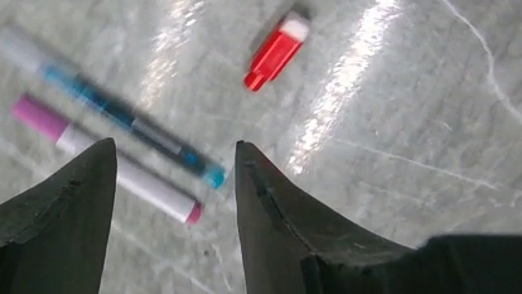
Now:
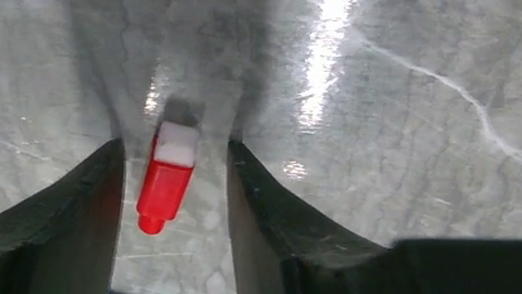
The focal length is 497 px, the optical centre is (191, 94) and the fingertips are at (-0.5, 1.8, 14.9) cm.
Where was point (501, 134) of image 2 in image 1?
[498, 81]
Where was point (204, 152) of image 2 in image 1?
[308, 41]
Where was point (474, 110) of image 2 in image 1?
[487, 58]
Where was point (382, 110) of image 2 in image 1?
[430, 42]
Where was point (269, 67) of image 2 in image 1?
out of view
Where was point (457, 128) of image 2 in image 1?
[472, 68]
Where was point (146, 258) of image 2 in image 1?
[228, 121]
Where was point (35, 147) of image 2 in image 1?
[197, 8]
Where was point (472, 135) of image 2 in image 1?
[480, 77]
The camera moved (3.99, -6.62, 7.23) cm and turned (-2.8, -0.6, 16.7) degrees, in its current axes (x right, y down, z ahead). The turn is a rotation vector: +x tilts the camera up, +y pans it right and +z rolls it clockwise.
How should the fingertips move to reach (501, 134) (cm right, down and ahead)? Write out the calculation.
Match in image 1: (498, 81)
Lens distortion: small
Corrected for the turn = (498, 81) rotated by (2.8, 0.6, -16.7) degrees = (487, -33)
Disparity in y = -33 − 134 = -167 px
Pixels from centre = -33 − 94 = -127 px
Depth = (focal length × move down − pixels from centre × move ahead) ÷ disparity = (497 × (-6.62) − (-127) × 7.23) ÷ (-167) = (-3290.14 − (-918.21)) ÷ (-167) = -2371.93 ÷ (-167) = 14.2 cm
Right of the camera ≈ 9.0 cm
Down from the camera ≈ 1.2 cm
Offset = (right, down, depth) − fingertips = (9.0, 1.2, 14.2) − (-0.5, 1.8, 14.9) = (9.5, -0.6, -0.7) cm
Between the fingers? no
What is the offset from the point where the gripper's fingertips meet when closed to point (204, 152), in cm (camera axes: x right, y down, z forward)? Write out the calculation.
Match in image 1: (308, 41)
Lens distortion: small
Corrected for the turn = (308, 41) rotated by (2.8, 0.6, -16.7) degrees = (290, -16)
Disparity in y = -16 − 152 = -168 px
Pixels from centre = -16 − 94 = -110 px
Depth = (focal length × move down − pixels from centre × move ahead) ÷ disparity = (497 × (-6.62) − (-110) × 7.23) ÷ (-168) = (-3290.14 − (-795.3)) ÷ (-168) = -2494.84 ÷ (-168) = 14.9 cm
Right of the camera = (x − centre x) × depth ÷ focal length = (204 − 191) × 14.9 ÷ 497 = 0.4 cm
Down from the camera = (y − centre y) × depth ÷ focal length = (152 − 94) × 14.9 ÷ 497 = 1.7 cm
Offset = (right, down, depth) − fingertips = (0.4, 1.7, 14.9) − (-0.5, 1.8, 14.9) = (0.9, -0.1, 0.0) cm
Between the fingers? yes
